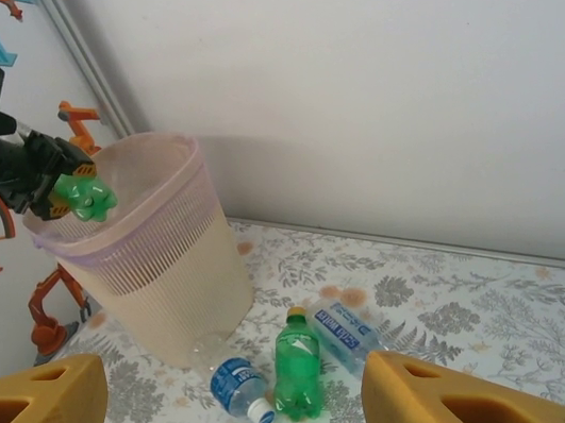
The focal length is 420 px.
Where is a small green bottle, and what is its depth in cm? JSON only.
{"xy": [298, 392], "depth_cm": 51.4}
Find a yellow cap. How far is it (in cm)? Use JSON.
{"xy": [296, 311], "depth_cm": 62.5}
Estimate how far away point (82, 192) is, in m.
0.523
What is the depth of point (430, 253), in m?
0.672
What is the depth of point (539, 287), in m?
0.559
